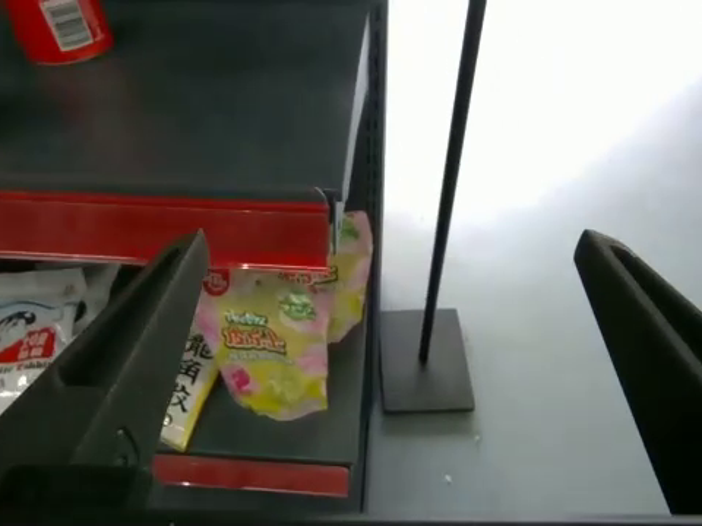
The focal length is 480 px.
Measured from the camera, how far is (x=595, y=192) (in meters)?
1.649

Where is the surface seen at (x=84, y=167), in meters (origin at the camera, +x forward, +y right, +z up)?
(0.279, -0.153, 0.055)

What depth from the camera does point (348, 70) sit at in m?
0.362

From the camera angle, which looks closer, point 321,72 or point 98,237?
point 98,237

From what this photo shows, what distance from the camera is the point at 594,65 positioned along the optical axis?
207.6 centimetres

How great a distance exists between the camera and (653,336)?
0.092 metres

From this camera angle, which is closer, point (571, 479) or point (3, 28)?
point (3, 28)

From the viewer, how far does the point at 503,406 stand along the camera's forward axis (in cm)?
117.9

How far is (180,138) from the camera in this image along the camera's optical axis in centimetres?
30.0

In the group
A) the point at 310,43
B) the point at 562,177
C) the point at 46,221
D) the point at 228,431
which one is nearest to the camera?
the point at 46,221

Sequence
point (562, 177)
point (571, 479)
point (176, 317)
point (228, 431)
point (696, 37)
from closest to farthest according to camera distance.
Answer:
1. point (176, 317)
2. point (228, 431)
3. point (571, 479)
4. point (562, 177)
5. point (696, 37)

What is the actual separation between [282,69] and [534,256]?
1.262 meters

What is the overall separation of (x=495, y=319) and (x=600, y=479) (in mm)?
444

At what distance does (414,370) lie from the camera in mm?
1158

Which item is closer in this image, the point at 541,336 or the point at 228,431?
the point at 228,431

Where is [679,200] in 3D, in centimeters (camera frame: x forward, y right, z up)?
(165.0, 112.7, 21.3)

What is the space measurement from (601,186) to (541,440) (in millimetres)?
961

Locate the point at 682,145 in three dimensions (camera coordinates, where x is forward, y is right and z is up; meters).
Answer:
(1.805, 1.244, 0.441)

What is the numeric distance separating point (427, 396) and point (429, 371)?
6.1cm

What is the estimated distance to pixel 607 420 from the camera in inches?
45.81

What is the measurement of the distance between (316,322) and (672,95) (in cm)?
212.7

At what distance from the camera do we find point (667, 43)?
218.9 centimetres

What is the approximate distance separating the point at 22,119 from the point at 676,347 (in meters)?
0.379
